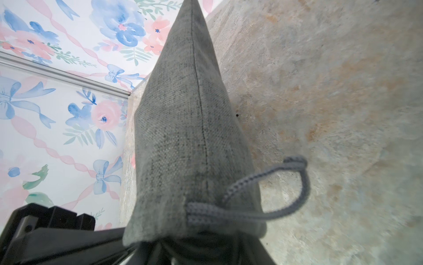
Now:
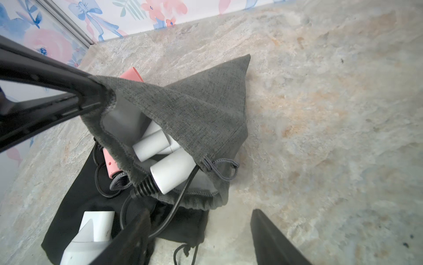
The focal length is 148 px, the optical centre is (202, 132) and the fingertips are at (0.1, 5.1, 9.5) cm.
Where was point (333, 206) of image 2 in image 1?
[404, 229]
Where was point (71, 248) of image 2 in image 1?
out of view
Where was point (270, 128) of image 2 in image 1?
[290, 134]
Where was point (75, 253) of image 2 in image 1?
out of view
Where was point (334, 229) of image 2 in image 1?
[413, 262]
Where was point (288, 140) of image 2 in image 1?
[316, 144]
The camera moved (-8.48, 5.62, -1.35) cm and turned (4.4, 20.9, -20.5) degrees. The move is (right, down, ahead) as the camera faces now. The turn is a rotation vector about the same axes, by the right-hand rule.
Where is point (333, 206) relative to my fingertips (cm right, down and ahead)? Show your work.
Match in image 1: (404, 229)
Lens distortion: small
With the camera's turn undone = (404, 229) rotated by (-4.4, -20.9, 20.5) degrees = (272, 258)
Disparity in x = 272 - 333 = -61 px
Pixels from centre = 272 - 202 = 70 px
Depth = (focal length * move right - pixels from centre * move ahead) / disparity = (148 * (-8.48) - 70 * (-1.35)) / (-61) = (-1255.04 - (-94.5)) / (-61) = -1160.54 / (-61) = 19.0 cm
Right of the camera ≈ 16.8 cm
Down from the camera ≈ 8.9 cm
Offset = (right, down, depth) - fingertips = (16.8, 8.9, 19.0) - (0.1, 5.1, 9.5) = (16.7, 3.8, 9.5) cm
Between the fingers? no
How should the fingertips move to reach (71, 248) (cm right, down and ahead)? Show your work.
Match in image 1: out of view, so can't triangulate
Depth ≈ 21.1 cm
Right of the camera ≈ -18.7 cm
Down from the camera ≈ 15.4 cm
Offset = (right, down, depth) - fingertips = (-18.7, 15.4, 21.1) - (0.1, 5.1, 9.5) = (-18.8, 10.3, 11.6) cm
Between the fingers? no
